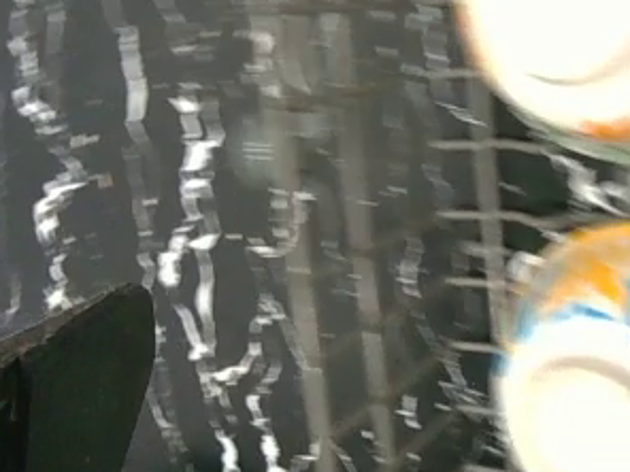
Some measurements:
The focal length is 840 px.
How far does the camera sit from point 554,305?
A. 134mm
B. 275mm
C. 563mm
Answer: B.
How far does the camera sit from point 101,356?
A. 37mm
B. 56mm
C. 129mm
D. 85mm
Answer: C.
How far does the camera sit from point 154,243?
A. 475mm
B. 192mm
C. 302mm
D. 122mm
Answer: A.
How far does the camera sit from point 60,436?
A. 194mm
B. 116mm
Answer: B.
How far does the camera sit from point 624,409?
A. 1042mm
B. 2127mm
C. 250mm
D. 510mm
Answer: C.
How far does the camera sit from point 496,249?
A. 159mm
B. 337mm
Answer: B.
